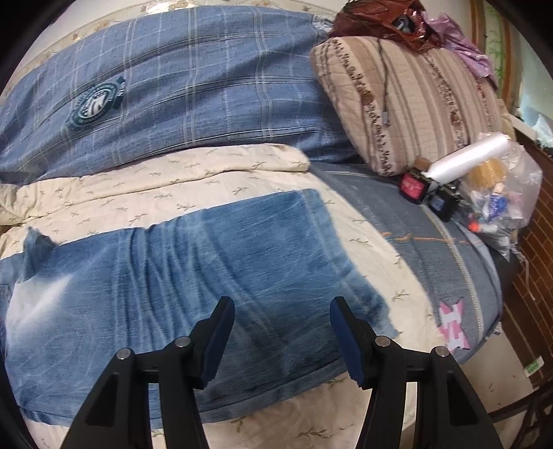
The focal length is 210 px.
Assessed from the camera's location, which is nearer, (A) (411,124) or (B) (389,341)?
(B) (389,341)

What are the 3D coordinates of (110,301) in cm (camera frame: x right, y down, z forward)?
(-14.0, 4.8, 12.9)

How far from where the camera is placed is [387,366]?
2.38 inches

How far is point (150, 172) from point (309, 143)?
347 mm

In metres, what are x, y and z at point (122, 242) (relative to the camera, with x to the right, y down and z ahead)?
(-0.153, -0.001, 0.165)

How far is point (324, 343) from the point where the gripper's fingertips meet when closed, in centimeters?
5.3

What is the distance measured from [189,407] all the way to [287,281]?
141mm

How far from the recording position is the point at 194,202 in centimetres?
25.7

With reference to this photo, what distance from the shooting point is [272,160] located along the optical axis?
0.34 meters

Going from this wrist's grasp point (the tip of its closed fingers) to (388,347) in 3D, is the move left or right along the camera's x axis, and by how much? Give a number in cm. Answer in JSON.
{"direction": "right", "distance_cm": 4.2}

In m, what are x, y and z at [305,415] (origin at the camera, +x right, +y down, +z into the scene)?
(0.018, 0.124, 0.115)

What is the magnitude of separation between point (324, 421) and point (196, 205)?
267 millimetres

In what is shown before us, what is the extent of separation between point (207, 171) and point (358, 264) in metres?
0.26

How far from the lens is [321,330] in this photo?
0.506 ft

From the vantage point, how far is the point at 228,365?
123 mm

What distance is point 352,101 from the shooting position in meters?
0.31

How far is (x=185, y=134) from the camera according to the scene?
34.4cm

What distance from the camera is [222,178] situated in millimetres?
296

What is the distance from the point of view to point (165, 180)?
11.75 inches

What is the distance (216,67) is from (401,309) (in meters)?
0.54

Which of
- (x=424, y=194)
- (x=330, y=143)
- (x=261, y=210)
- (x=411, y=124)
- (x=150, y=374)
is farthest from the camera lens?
(x=330, y=143)

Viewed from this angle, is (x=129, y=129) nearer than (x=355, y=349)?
No

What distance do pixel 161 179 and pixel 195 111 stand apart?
0.570ft

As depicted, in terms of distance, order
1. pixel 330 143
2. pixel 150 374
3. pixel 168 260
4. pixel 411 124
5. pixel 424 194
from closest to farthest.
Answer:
pixel 150 374
pixel 168 260
pixel 411 124
pixel 424 194
pixel 330 143

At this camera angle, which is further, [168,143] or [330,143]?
[330,143]

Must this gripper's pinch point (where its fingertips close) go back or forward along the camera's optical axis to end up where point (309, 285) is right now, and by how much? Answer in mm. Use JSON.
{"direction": "forward", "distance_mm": 52}

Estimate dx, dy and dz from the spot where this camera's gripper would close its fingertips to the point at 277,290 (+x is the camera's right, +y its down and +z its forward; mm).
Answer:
(-3, 3, 45)
